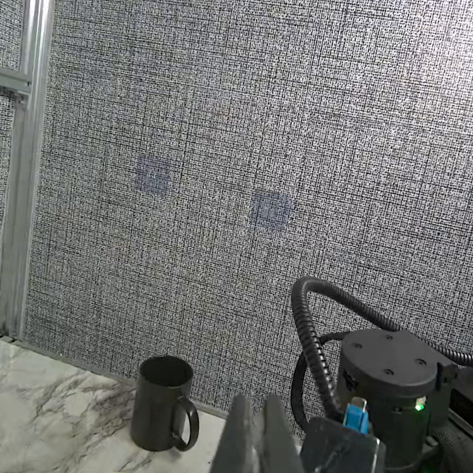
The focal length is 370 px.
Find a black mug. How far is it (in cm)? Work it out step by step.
Pixel: (165, 407)
Endpoints: (135, 403), (191, 403)
Size in the image = 191 - 135 = 56 px
True size ≈ 8.0 cm
Depth = focal length · true size / size in the image = 370 · 8.0 / 56 = 52.9 cm
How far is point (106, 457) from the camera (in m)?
0.489
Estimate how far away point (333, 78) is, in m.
0.607
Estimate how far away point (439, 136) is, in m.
0.581
